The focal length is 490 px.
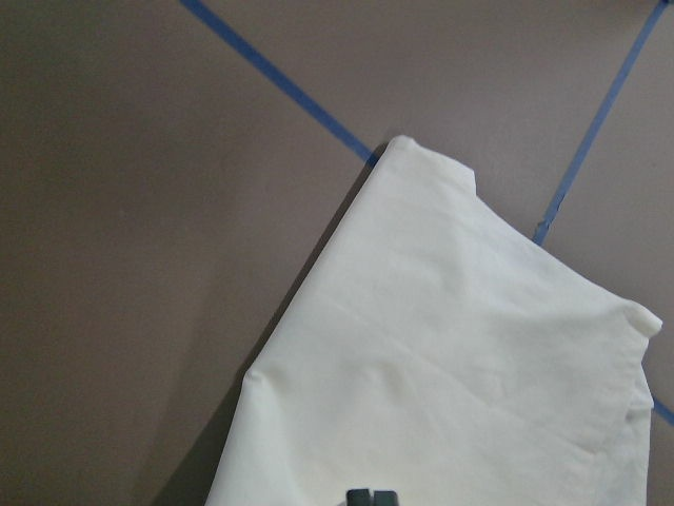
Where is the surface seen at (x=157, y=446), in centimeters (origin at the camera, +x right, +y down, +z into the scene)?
(-9.5, 10.0, 25.7)

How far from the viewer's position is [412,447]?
0.982 ft

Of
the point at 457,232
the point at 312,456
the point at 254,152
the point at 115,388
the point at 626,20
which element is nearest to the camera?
the point at 115,388

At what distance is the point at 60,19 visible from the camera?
0.916 ft

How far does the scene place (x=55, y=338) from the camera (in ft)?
0.820

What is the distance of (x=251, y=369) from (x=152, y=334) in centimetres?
5.7

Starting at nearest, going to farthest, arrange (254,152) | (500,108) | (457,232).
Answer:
(254,152) → (457,232) → (500,108)

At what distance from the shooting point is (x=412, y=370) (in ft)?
1.006

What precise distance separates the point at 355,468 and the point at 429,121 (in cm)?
23.8

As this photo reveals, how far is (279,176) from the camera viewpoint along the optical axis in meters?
0.308

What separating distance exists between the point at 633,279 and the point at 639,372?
0.241 feet

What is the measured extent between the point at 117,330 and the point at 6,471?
8.1 cm

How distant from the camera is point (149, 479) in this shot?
0.830 ft

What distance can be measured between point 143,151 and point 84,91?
0.152 ft

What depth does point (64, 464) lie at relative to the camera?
24.2 cm

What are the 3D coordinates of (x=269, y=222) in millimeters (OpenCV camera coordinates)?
(-42, -20, 299)

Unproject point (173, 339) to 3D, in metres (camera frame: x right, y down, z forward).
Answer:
(-0.090, 0.046, 0.269)

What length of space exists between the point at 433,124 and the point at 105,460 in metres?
0.293

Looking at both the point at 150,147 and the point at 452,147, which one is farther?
the point at 452,147

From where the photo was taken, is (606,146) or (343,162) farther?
(606,146)

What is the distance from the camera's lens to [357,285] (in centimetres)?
30.7

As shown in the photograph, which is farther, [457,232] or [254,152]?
[457,232]

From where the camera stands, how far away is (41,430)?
24.1 cm
